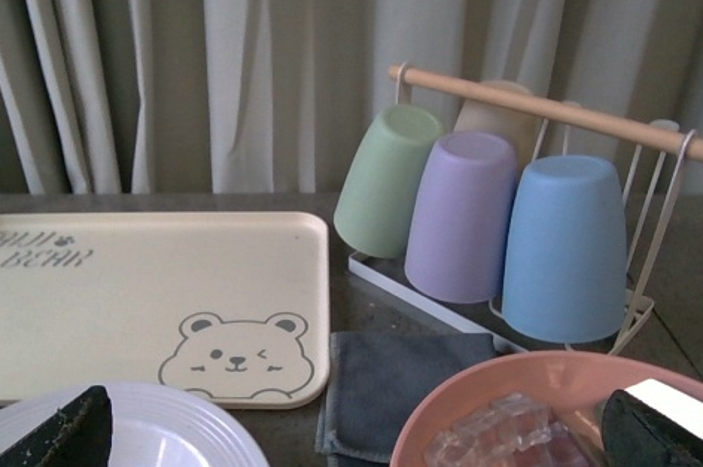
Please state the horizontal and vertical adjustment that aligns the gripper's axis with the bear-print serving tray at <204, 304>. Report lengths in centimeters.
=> Shift 9.9 cm to the left and 21.1 cm down.
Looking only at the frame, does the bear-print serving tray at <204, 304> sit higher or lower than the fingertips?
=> The bear-print serving tray at <204, 304> is higher in the frame.
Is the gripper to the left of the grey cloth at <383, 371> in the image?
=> Yes.
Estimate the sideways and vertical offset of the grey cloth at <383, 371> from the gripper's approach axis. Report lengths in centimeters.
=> The sideways and vertical offset from the gripper's axis to the grey cloth at <383, 371> is 4.5 cm to the right and 20.5 cm down.
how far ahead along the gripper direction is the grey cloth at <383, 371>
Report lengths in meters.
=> 0.259 m or so.
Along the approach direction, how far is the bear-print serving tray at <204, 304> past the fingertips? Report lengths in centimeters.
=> 35.6 cm more.
